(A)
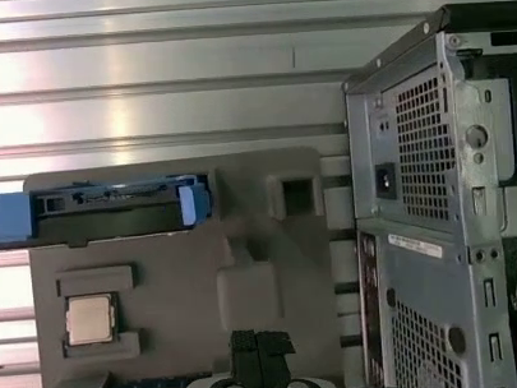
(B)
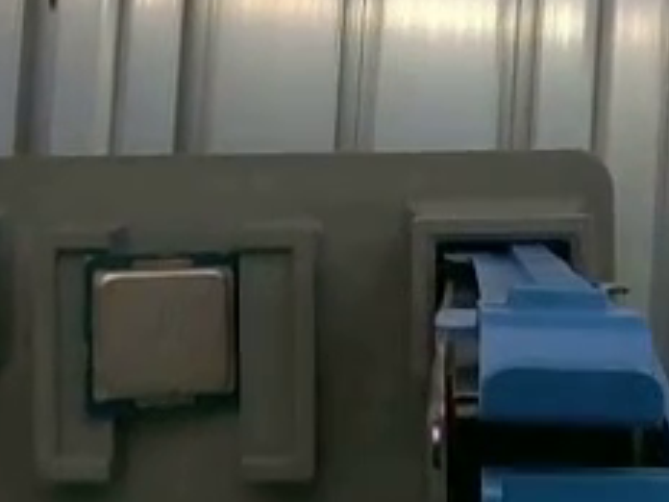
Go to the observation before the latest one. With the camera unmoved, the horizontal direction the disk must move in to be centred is right.
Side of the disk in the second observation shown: right.
